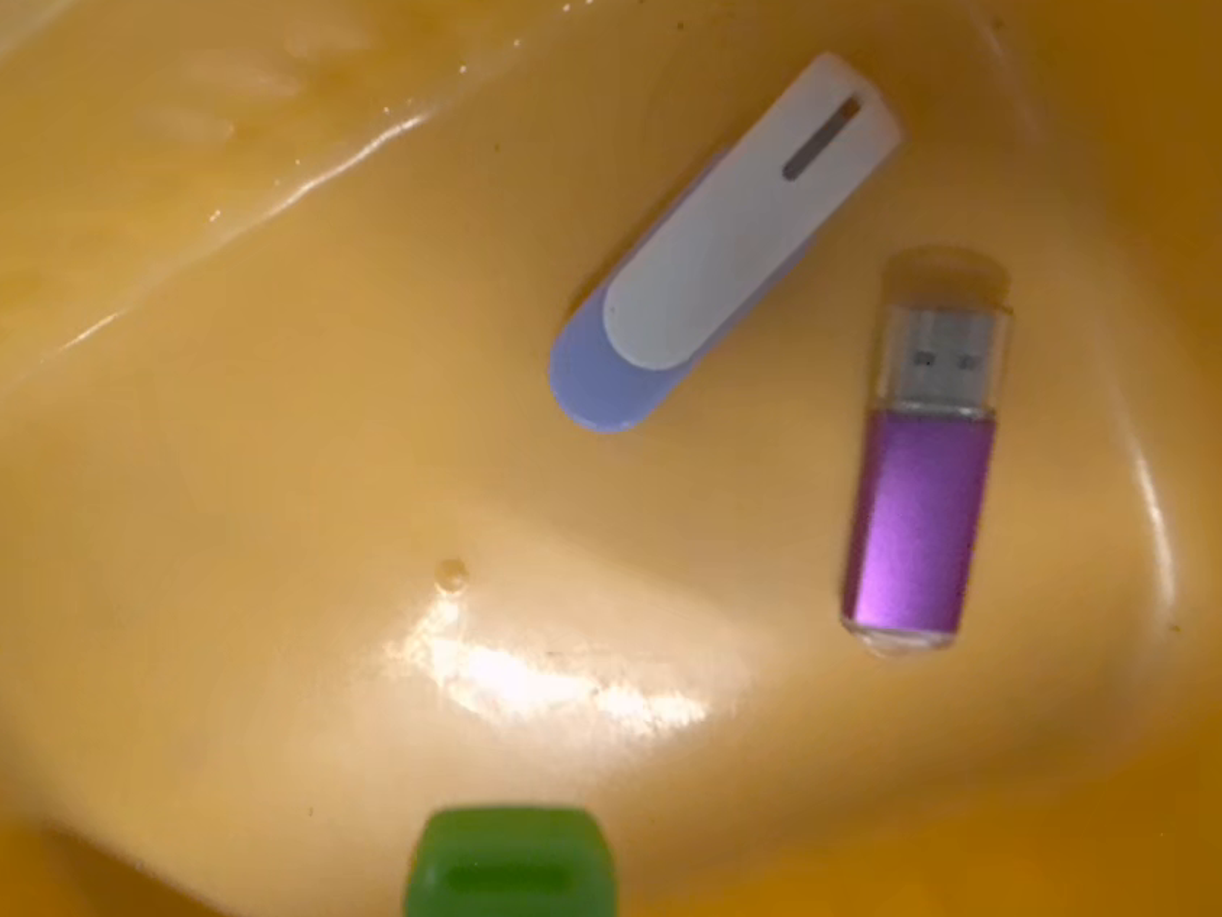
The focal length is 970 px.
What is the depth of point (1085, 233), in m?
0.136
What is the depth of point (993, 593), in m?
0.151
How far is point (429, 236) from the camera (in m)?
0.154
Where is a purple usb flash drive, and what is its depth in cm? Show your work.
Pixel: (936, 388)
Edge pixels: (893, 653), (951, 306)
Apparent span = √((951 − 893)² + (653 − 306)²) = 352 px
Real span ≈ 5.0 cm
Depth = focal length × real span ÷ apparent span = 970 × 5.0 ÷ 352 = 13.8 cm
